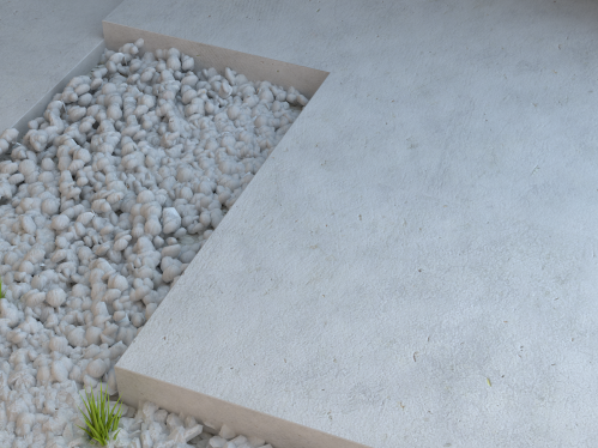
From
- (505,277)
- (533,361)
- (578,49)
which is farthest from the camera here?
(578,49)

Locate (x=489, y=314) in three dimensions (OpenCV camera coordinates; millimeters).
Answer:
(401, 190, 2218)

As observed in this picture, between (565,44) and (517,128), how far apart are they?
46cm

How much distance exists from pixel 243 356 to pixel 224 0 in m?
1.47

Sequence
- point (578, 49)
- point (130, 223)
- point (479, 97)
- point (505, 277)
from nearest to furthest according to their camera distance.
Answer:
point (505, 277), point (130, 223), point (479, 97), point (578, 49)

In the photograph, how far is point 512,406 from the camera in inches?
79.4

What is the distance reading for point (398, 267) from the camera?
2332 mm

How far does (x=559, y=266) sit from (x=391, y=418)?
1.96ft

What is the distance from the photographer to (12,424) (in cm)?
207

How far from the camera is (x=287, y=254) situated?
2.36 metres

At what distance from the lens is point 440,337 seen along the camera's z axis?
2163mm

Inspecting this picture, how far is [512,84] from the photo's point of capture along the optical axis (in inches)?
115

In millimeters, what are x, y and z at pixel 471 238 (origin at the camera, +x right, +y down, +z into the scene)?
(390, 35, 2409)

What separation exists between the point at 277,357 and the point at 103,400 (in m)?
0.35

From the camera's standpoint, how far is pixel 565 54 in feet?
9.98

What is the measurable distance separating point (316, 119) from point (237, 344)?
833mm

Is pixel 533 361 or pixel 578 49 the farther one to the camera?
pixel 578 49

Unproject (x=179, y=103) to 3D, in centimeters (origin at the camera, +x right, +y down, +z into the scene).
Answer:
(-33, -33, 300)

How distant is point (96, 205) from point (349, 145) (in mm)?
640

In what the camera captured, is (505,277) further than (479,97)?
No

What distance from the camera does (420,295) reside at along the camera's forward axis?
2.26 meters

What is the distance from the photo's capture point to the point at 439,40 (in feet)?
10.2
